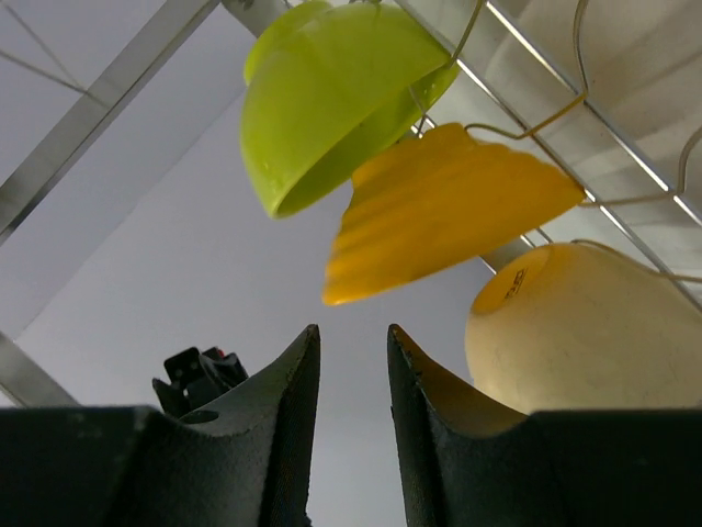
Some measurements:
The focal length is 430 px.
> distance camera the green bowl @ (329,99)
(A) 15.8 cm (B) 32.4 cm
(A) 15.8 cm
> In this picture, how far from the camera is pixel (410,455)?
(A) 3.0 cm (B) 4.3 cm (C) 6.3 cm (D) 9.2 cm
(D) 9.2 cm
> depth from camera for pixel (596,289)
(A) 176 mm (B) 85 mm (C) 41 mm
(A) 176 mm
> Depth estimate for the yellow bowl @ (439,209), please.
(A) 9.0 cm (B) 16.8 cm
(B) 16.8 cm
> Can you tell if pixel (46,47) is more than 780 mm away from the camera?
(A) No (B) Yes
(A) No
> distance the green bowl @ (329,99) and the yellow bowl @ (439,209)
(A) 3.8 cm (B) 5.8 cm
(B) 5.8 cm
